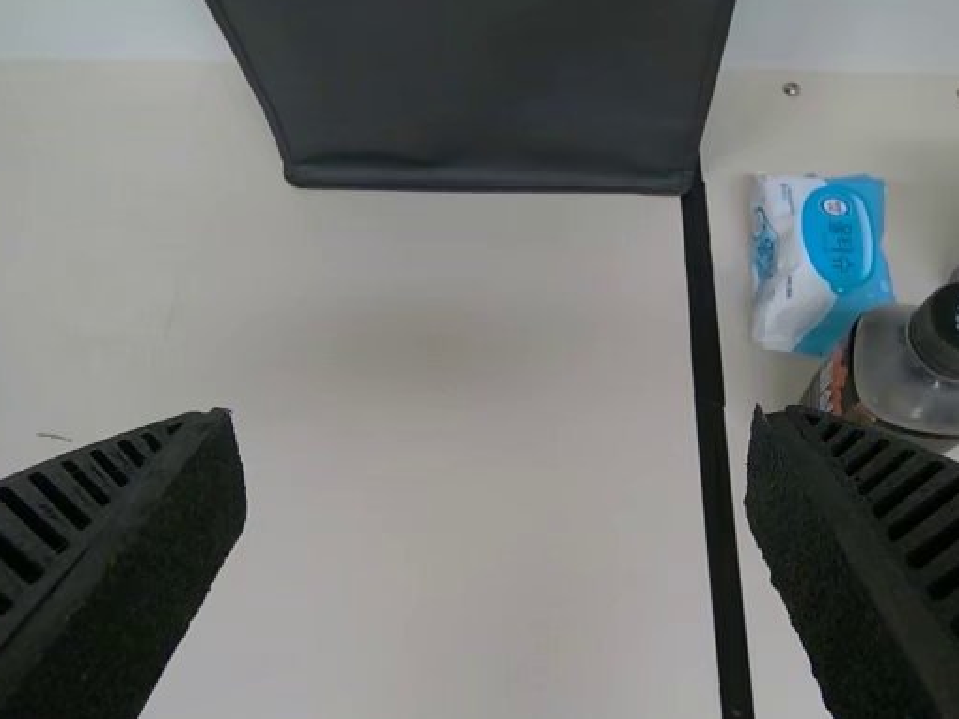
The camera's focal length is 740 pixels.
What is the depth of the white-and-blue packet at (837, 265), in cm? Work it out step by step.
Real span ≈ 8.7 cm
Edge pixels: (752, 267), (887, 264)
Span in pixels = √((887 - 752)² + (267 - 264)²) = 135 px
Distance from the camera = focal length · real span / span in pixels = 740 · 8.7 / 135 = 47.7 cm
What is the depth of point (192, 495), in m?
0.096
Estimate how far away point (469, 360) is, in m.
0.486
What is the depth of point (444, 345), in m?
0.491
